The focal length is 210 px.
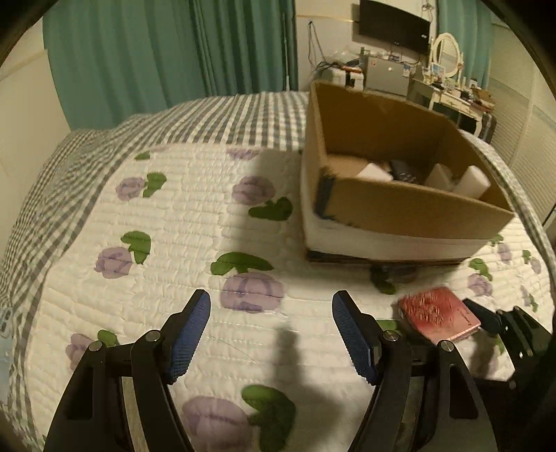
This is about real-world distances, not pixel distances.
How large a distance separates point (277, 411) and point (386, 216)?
139 mm

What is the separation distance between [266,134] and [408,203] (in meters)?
0.25

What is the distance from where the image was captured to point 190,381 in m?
0.11

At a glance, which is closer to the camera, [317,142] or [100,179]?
[317,142]

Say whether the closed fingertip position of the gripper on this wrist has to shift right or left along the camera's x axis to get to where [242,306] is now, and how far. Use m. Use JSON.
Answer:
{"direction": "left", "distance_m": 0.022}

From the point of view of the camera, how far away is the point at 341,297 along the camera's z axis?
0.325 ft

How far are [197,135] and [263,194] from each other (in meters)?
0.17

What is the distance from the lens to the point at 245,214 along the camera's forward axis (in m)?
0.22

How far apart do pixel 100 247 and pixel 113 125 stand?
106.1 cm

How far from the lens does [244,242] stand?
0.20 m

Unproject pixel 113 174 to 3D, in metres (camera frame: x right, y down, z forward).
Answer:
(-0.229, -0.092, 0.239)

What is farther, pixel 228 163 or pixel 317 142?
pixel 228 163

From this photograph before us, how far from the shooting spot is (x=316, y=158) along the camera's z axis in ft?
0.41

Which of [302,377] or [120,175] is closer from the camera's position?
[302,377]

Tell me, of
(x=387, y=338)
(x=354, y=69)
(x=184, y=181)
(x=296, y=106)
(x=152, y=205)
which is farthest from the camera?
(x=354, y=69)

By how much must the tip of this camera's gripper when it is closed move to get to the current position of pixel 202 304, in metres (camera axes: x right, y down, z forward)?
(-0.035, -0.001, -0.028)

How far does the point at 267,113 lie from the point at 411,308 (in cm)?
37.0

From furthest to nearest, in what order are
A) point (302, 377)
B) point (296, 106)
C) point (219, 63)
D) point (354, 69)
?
1. point (219, 63)
2. point (354, 69)
3. point (296, 106)
4. point (302, 377)

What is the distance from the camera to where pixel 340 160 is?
27.5 centimetres

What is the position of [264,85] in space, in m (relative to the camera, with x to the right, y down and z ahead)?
(-0.054, -1.479, 1.694)

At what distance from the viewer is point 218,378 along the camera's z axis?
111mm

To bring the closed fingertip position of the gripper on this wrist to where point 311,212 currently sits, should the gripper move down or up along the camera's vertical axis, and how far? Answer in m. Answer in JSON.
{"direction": "up", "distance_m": 0.052}

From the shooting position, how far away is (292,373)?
4.65 inches

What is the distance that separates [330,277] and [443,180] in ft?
0.67

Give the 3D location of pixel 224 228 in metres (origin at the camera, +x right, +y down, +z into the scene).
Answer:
(-0.045, -0.009, 0.208)

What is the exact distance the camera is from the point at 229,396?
0.10 m

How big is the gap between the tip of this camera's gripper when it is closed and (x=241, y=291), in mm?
43
